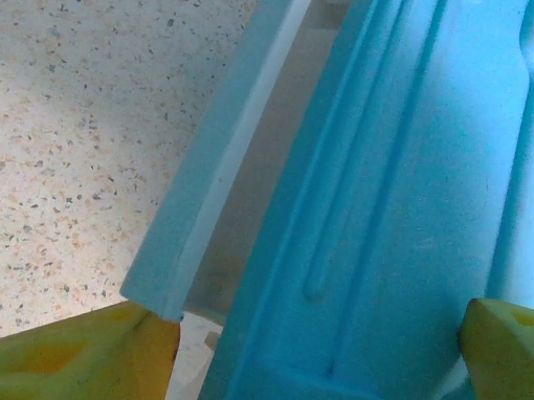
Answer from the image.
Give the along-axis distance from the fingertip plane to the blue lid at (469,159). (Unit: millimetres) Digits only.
22

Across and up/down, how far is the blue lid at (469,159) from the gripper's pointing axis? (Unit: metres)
0.036 to the right, 0.030 up

